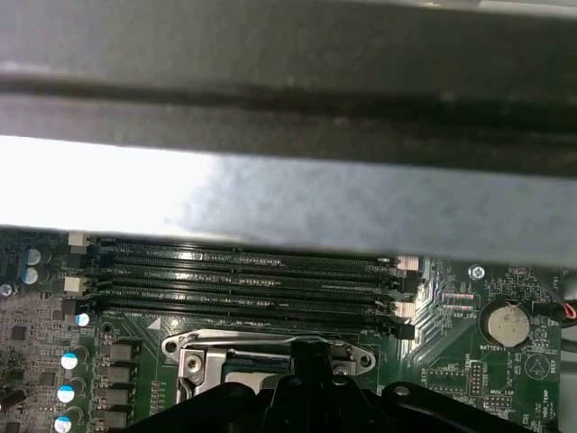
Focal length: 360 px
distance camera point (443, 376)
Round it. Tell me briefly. From the lens, point (443, 376) is about 17 cm away.
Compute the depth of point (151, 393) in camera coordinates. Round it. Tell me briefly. The camera sees point (151, 393) at a depth of 17 cm.
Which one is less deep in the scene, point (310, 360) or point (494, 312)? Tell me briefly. From the camera's viewpoint, the closer of point (310, 360) and point (494, 312) is point (310, 360).
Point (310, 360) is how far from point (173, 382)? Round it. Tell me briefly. The actual distance between point (173, 382) and point (310, 360) is close to 8 cm.
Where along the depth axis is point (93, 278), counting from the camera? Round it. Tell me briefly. Point (93, 278) lies at roughly 16 cm from the camera.
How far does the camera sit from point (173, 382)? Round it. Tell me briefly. Seen from the camera, point (173, 382) lies at a depth of 17 cm.
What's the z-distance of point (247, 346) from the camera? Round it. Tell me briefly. The camera sees point (247, 346) at a depth of 17 cm.
